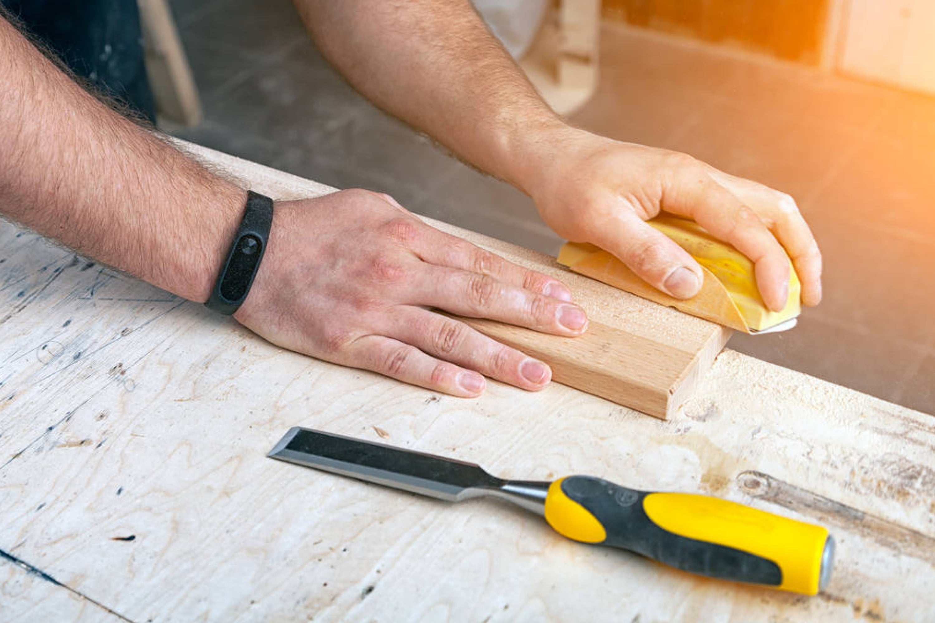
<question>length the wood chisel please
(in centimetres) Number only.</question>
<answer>24.2</answer>
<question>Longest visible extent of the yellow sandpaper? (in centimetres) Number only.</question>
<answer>12.7</answer>
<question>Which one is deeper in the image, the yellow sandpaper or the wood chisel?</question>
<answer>yellow sandpaper</answer>
